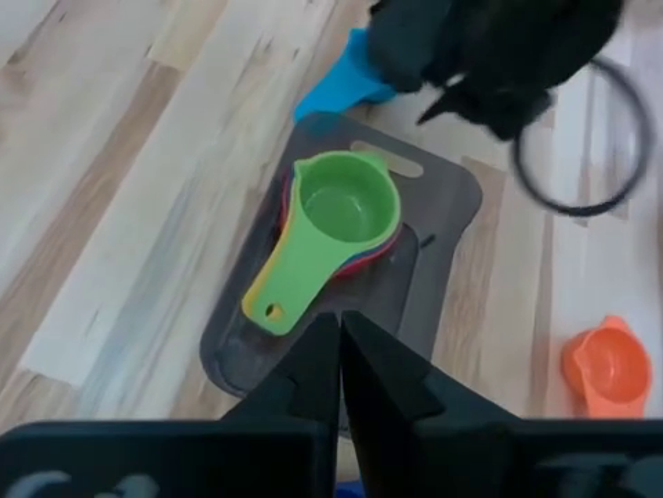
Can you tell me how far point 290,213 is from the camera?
0.290 metres

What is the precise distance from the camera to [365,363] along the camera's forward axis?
8.1cm

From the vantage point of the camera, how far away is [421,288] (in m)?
0.370

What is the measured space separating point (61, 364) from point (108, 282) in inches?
2.43

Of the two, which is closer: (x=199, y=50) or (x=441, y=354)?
(x=441, y=354)

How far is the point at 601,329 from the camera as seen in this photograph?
1.181 ft

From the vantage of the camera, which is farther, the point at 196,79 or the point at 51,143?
the point at 196,79

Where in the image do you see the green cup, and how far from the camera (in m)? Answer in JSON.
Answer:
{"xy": [344, 209], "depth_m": 0.334}

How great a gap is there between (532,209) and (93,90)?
0.404 m

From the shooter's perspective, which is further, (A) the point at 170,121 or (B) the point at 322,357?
(A) the point at 170,121

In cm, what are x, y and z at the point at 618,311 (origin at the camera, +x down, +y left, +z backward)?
(5.6, -25.2, -41.2)

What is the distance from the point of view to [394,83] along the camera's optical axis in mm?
290

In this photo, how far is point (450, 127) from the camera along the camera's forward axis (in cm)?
44.3

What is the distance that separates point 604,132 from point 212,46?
41.4 centimetres

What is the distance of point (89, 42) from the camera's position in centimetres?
37.5

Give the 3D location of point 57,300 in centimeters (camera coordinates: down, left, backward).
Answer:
(3.6, 19.0, -29.3)

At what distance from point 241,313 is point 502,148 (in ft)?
0.988

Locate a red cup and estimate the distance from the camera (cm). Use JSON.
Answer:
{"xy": [369, 256], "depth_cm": 30.2}

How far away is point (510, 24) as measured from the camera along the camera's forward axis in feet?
0.708
